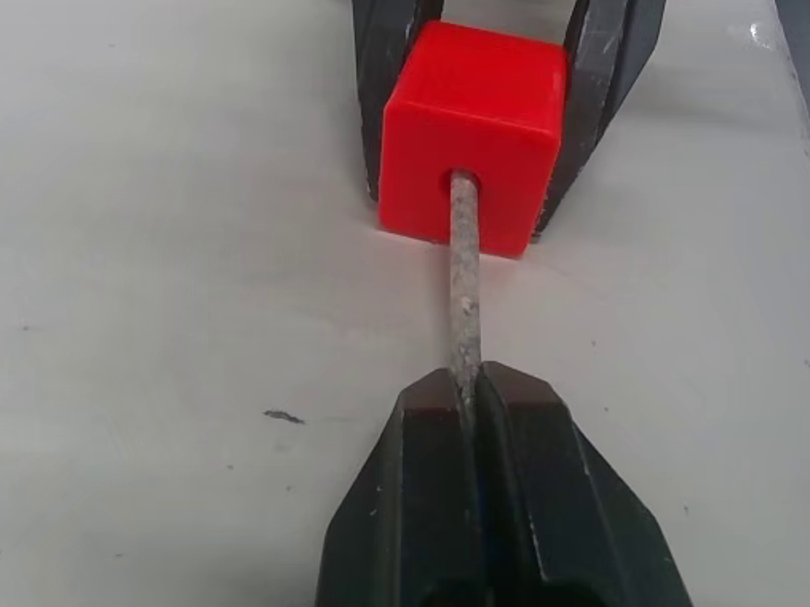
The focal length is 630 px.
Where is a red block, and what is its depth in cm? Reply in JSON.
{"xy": [478, 99], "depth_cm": 10.5}
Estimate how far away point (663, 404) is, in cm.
10.8
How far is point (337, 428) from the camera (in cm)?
10.0
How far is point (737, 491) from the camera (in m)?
0.100
